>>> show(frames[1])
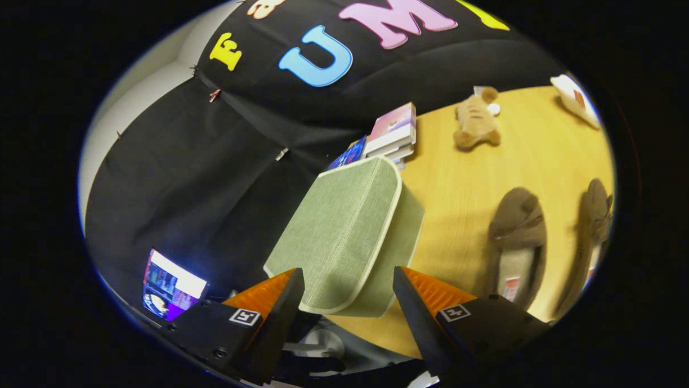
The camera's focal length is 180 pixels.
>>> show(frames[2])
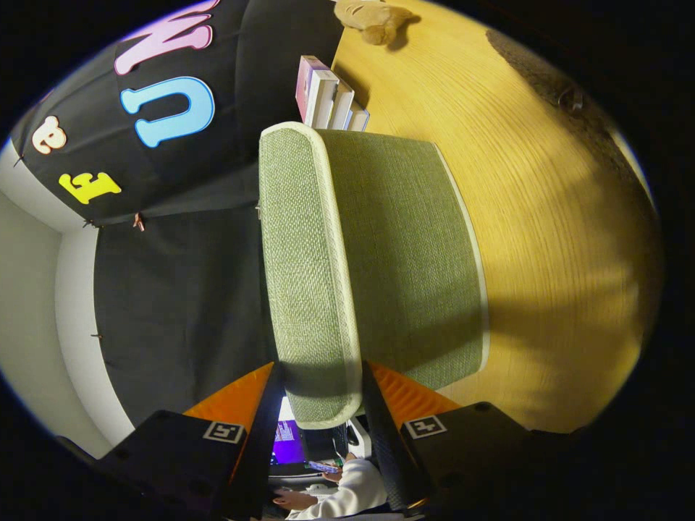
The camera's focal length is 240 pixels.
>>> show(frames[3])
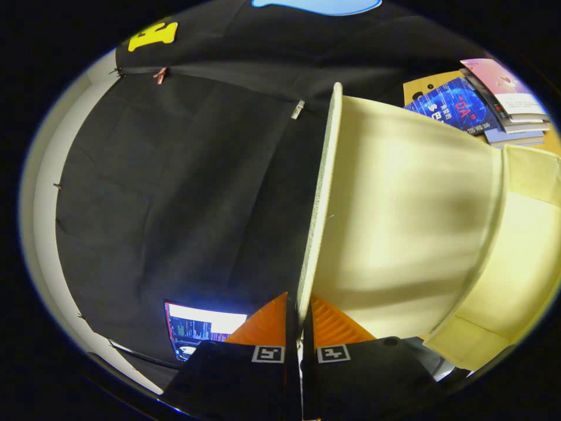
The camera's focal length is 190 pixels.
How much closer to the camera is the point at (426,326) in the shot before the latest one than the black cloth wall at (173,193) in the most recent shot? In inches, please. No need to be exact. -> 18 inches
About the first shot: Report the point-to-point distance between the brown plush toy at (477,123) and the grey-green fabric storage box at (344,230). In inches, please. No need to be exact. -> About 16 inches
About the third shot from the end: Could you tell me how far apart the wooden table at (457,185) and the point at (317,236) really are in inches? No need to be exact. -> About 12 inches
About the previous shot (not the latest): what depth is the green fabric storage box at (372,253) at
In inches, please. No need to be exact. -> About 6 inches
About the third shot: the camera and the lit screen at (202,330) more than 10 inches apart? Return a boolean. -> True
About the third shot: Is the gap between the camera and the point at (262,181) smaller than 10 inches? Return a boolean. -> False
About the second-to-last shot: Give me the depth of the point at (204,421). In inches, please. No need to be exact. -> About 2 inches
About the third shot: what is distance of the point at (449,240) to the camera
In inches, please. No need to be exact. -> About 5 inches
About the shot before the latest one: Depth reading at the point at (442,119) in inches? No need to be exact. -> About 8 inches
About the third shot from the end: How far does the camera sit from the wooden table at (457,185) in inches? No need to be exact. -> About 14 inches
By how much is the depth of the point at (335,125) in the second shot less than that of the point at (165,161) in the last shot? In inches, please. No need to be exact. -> 10 inches
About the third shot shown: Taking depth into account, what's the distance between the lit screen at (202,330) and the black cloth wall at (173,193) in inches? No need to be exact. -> About 24 inches
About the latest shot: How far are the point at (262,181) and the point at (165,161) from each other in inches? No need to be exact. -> About 15 inches
